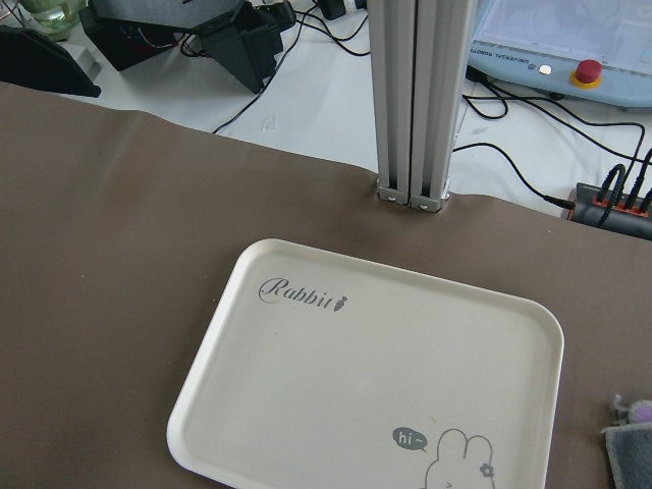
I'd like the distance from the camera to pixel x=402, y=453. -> 38.7 cm
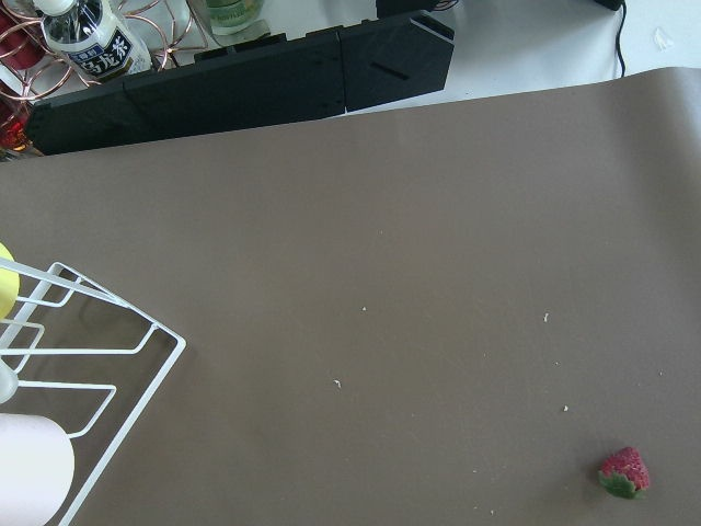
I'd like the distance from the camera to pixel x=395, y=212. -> 43.4 cm
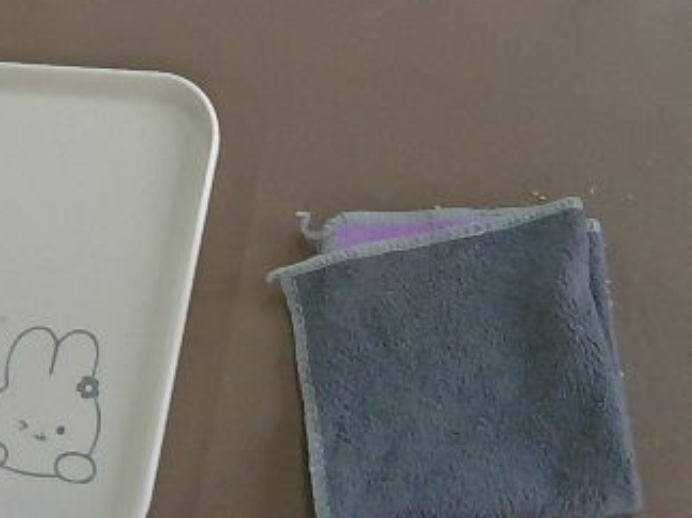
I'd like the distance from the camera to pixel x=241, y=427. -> 41.7 cm
